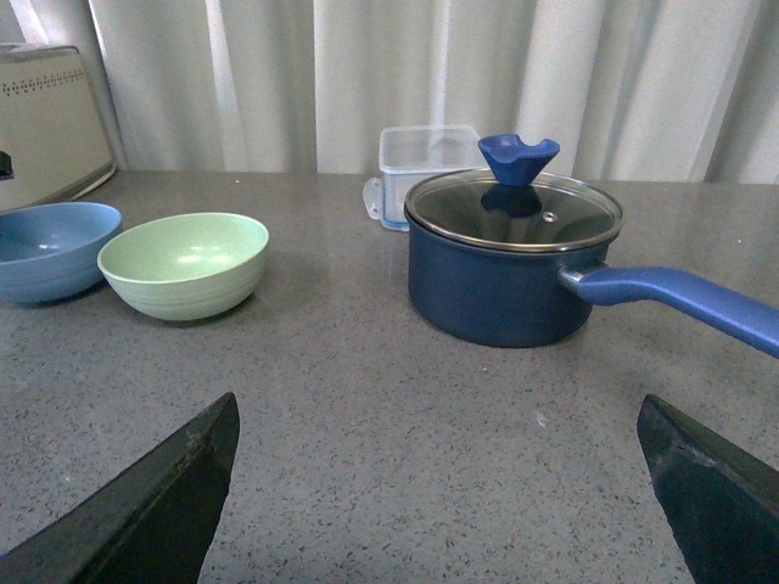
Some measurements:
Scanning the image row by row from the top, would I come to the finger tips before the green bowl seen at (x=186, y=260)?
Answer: no
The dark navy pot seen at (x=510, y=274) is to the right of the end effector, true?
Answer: yes
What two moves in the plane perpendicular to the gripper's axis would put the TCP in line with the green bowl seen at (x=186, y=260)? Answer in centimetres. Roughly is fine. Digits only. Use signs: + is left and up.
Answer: [+21, -13]
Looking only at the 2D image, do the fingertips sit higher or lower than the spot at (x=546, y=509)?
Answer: higher
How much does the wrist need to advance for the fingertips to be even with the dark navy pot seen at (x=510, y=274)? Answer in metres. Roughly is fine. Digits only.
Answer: 0.23
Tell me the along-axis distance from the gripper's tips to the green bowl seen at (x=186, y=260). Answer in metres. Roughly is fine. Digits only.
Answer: 0.34
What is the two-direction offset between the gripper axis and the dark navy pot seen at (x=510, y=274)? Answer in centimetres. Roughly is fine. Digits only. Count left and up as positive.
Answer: [-8, -9]
